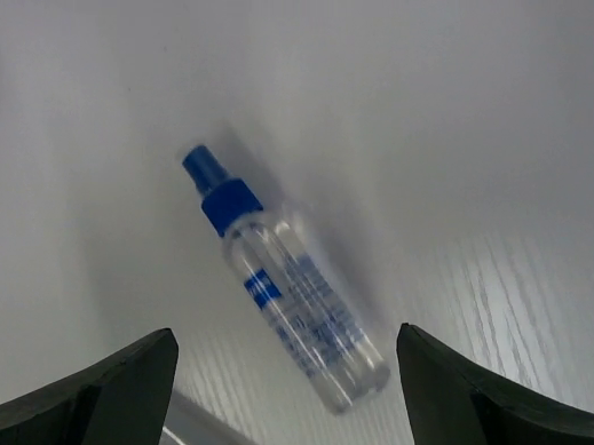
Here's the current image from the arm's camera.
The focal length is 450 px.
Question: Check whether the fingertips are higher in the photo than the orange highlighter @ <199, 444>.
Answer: yes

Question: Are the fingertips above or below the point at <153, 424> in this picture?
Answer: above

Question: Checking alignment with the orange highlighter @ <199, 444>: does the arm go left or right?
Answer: left

